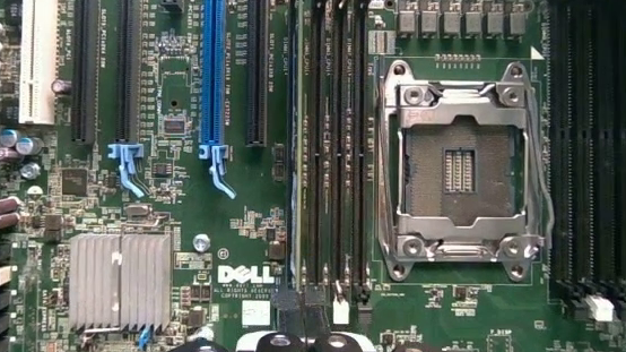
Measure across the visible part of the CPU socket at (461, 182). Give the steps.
Actual size ~ 8.4 cm
Endpoints: (461, 82), (461, 262)
Size in pixels = 262 - 82 = 180 px
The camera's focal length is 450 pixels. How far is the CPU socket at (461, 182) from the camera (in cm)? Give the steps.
Distance = focal length * actual size / size in pixels = 450 * 8.4 / 180 = 21.0 cm
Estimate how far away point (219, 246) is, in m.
0.211
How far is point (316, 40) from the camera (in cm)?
21.2
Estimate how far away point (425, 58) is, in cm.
21.3
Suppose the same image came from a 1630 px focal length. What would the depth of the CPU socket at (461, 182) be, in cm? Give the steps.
Distance = focal length * actual size / size in pixels = 1630 * 8.4 / 180 = 76.1 cm
